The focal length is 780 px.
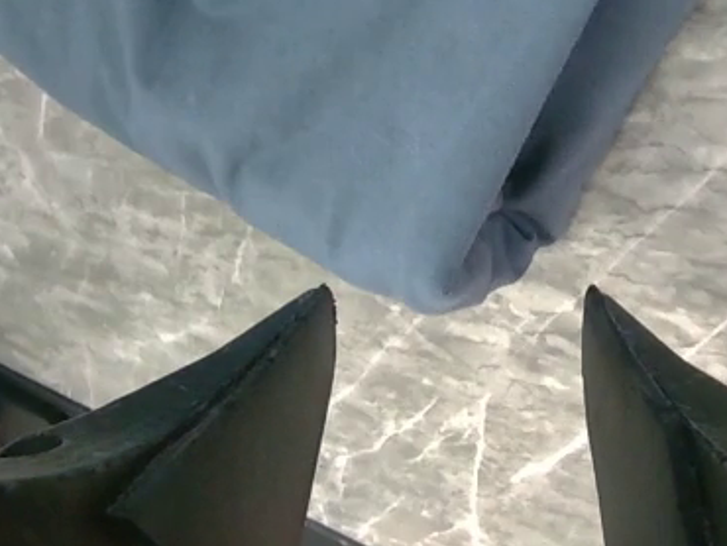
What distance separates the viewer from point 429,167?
0.637ft

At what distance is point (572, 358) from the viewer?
0.908ft

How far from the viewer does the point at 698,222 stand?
22.1 centimetres

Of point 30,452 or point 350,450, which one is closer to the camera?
point 30,452

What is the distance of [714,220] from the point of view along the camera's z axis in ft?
0.715

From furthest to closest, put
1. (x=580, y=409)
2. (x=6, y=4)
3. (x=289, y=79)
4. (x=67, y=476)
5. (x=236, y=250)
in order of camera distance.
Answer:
(x=236, y=250) > (x=580, y=409) > (x=6, y=4) > (x=289, y=79) > (x=67, y=476)

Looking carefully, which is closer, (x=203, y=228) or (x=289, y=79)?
(x=289, y=79)

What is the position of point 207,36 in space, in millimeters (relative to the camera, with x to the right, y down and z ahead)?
(-45, -69, 228)

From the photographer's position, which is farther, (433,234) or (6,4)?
(6,4)

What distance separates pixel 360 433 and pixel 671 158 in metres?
0.206

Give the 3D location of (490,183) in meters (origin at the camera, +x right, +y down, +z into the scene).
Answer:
(0.031, -0.022, 0.189)

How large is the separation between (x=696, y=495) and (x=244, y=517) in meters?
0.056

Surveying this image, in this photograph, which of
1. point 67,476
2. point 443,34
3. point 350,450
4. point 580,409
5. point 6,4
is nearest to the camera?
point 67,476

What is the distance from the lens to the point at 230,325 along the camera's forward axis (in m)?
0.366

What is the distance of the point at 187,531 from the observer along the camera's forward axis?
0.271ft

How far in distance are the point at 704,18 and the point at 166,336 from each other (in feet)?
0.968

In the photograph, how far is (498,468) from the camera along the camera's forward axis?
33.3cm

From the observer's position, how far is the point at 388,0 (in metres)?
0.196

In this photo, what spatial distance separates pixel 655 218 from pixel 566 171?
3.4cm

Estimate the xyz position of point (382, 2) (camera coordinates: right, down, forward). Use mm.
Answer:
(5, -70, 197)

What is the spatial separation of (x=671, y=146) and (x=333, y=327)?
12.1cm

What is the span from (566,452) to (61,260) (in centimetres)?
25.9

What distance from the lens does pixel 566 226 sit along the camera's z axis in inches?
9.51
